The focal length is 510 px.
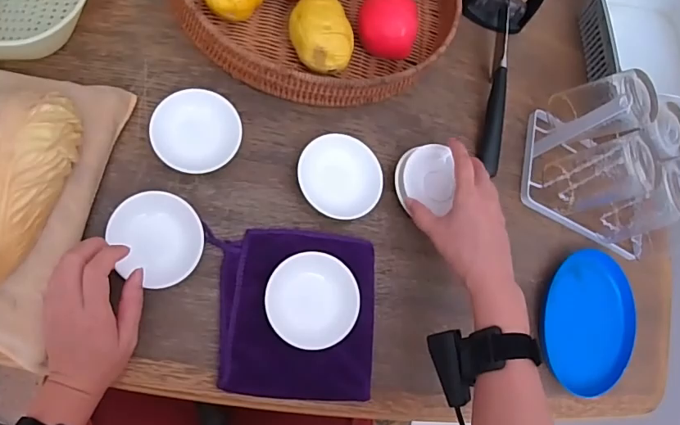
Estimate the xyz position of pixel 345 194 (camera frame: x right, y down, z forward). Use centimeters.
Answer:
(0.5, -1.7, 49.1)

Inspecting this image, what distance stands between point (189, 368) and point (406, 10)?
414 millimetres

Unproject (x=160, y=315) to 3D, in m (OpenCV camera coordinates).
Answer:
(-0.161, 0.093, 0.428)

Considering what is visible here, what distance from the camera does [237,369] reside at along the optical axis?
1.378 feet

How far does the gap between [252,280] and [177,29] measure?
10.91 inches

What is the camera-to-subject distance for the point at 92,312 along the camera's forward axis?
34.0cm

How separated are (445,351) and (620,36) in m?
0.521

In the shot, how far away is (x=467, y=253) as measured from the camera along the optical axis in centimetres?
42.4

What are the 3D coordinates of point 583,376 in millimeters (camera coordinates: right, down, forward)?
(306, 190, 545)

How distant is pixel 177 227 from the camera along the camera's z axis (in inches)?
16.67

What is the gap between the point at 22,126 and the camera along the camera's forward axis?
331 millimetres

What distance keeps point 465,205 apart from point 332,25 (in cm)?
21.7

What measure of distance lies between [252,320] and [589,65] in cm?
59.3

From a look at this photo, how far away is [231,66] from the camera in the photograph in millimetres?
486

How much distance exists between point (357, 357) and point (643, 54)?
58.0 cm

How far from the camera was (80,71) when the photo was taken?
1.474 ft

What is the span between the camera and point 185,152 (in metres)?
0.442

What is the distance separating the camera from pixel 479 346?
401 mm
